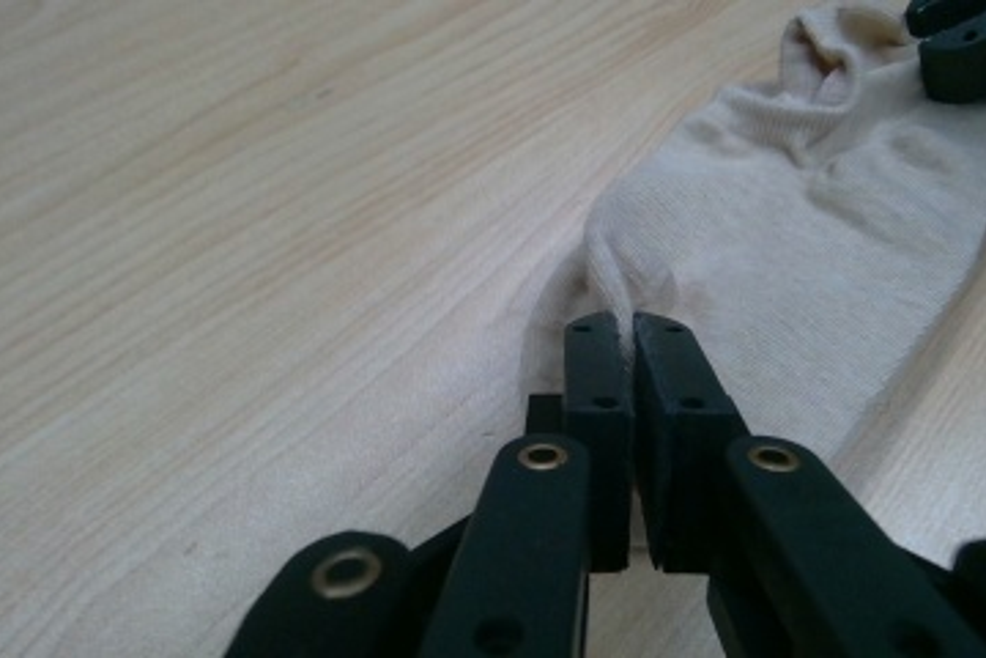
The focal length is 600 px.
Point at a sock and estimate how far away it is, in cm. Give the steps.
Pixel: (792, 228)
Opposite edges: (650, 158), (921, 343)
Size in the image = sqrt((921 - 650)**2 + (343 - 158)**2) = 328 px
Real size ~ 8.3 cm
Distance from the camera = focal length * real size / size in the image = 600 * 8.3 / 328 = 15.2 cm
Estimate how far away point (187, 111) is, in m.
0.19
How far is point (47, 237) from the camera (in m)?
0.17
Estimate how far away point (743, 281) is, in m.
0.14
